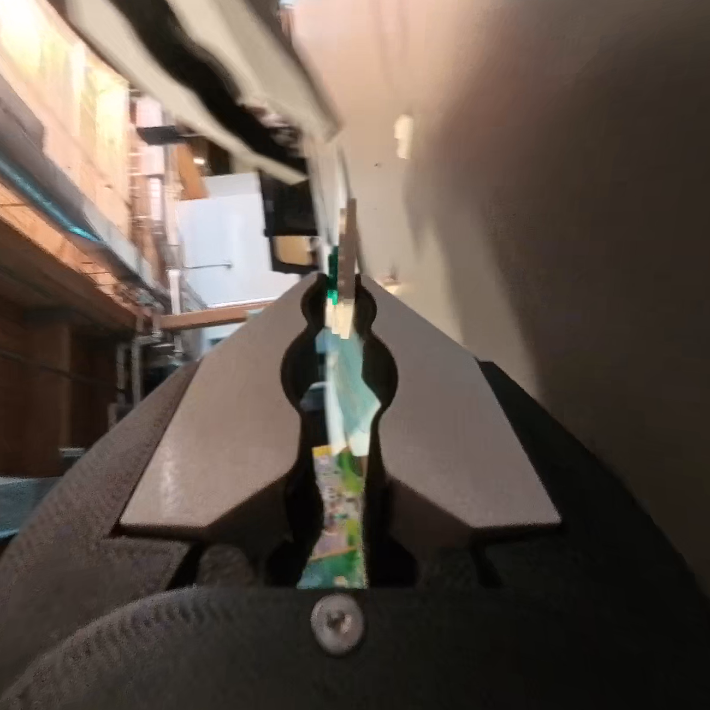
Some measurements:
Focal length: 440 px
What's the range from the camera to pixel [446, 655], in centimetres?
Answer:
5 centimetres
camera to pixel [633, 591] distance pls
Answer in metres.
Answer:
0.06 metres
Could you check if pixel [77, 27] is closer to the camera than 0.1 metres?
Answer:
no
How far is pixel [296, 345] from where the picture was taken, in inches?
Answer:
4 inches
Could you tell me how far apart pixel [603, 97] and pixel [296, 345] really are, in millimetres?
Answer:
72 millimetres
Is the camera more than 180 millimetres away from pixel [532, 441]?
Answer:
no
